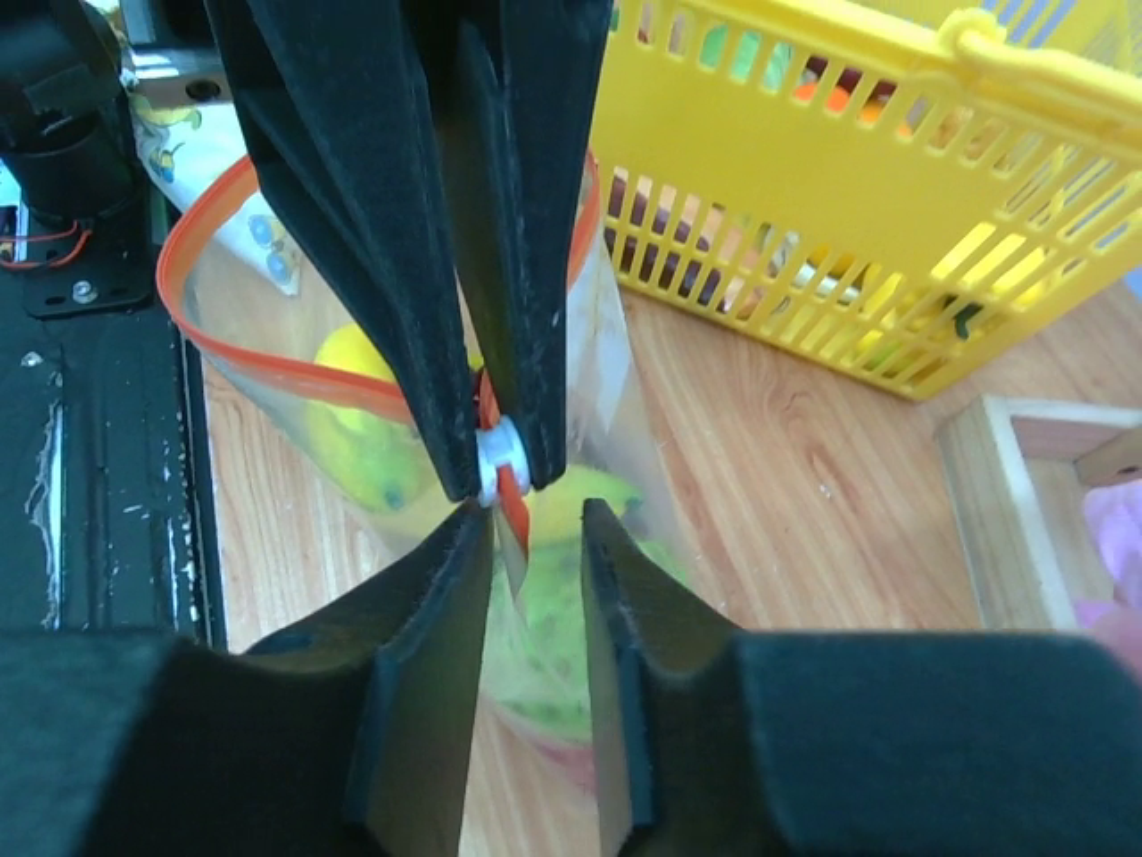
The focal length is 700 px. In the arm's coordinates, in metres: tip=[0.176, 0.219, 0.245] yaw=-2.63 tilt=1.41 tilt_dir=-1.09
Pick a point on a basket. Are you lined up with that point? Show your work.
Basket: pixel (875, 191)
Where the gripper would land if it went straight down: (535, 515)
Gap right in the image ~ 0.173 m
Gap up in the image ~ 0.216 m
Image right, in the arm's axes = (cos(yaw), sin(yaw)) = (cos(-2.63), sin(-2.63)) = (-0.872, -0.490)
Image up, in the arm's axes = (-sin(yaw), cos(yaw)) = (0.490, -0.872)
Move = gap right * image right + gap up * image up = 0.173 * (-0.872, -0.490) + 0.216 * (0.490, -0.872) = (-0.045, -0.273) m
Goal = tip + move = (0.176, 0.219) + (-0.045, -0.273) = (0.131, -0.054) m
Length of the move = sqrt((-0.045)**2 + (-0.273)**2) = 0.277 m
Lined up (within 0.02 m)? 0.277 >= 0.02, so no
